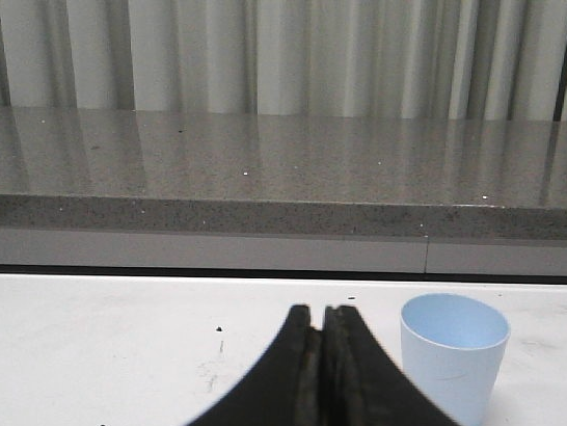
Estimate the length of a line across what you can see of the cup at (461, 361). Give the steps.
Physical span ~ 6.8 cm
Edge pixels: (401, 342), (498, 373)
Span in pixels = sqrt((498 - 401)**2 + (373 - 342)**2) = 102 px
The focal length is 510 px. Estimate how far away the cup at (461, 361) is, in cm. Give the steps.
Distance from the camera = focal length * physical span / span in pixels = 510 * 6.8 / 102 = 34.0 cm
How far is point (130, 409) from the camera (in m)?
0.387
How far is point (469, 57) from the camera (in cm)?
111.7
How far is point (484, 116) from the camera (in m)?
1.176
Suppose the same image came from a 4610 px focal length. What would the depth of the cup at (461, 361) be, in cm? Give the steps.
Distance from the camera = focal length * physical span / span in pixels = 4610 * 6.8 / 102 = 307.3 cm
